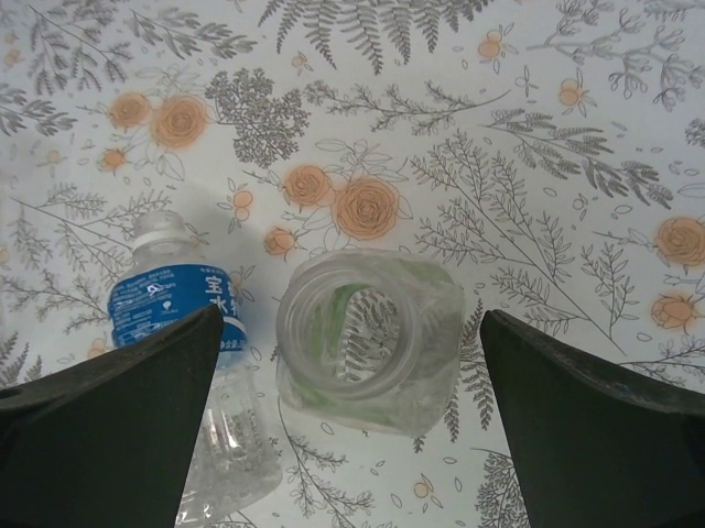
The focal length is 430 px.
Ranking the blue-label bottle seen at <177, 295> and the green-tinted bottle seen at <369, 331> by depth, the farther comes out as the green-tinted bottle.
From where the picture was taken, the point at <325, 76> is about 28.7 cm away.
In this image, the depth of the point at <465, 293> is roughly 24.4 cm.
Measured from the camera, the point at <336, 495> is 23.2 cm away.
